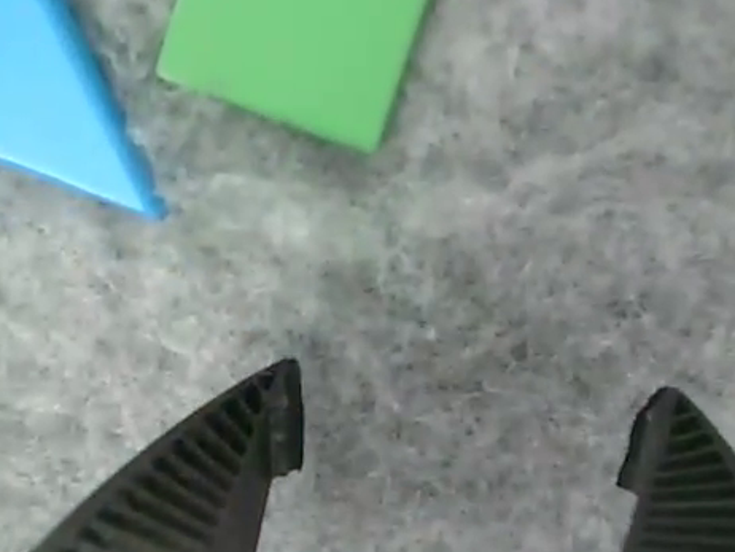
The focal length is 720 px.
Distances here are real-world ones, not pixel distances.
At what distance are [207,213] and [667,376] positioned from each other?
3.46 inches

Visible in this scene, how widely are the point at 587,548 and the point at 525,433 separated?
2.7 cm

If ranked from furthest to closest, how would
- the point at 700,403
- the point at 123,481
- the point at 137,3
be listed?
the point at 700,403 → the point at 137,3 → the point at 123,481

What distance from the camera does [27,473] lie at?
125 millimetres

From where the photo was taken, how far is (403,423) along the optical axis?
12.9 centimetres

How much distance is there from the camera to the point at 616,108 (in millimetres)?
124

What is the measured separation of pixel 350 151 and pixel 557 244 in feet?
0.131

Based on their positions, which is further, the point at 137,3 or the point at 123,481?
the point at 137,3

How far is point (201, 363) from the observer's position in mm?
124

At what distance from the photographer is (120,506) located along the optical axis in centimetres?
8.8

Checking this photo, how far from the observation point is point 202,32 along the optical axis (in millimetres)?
107

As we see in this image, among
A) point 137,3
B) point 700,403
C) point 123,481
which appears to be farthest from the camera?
point 700,403

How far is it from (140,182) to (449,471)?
0.074 m

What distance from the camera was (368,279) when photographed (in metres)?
0.124

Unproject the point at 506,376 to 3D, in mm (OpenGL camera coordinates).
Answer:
(25, -18, -130)

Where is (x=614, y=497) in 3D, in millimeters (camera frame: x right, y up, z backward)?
(47, -42, -136)

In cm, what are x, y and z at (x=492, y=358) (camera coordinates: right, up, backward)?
(2.2, -1.5, -12.9)

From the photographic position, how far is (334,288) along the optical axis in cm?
12.4

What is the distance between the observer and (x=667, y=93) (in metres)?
0.125

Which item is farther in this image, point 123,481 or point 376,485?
point 376,485

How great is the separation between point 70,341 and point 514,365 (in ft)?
0.254

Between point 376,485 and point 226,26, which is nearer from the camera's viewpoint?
point 226,26

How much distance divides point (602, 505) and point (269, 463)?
0.067m
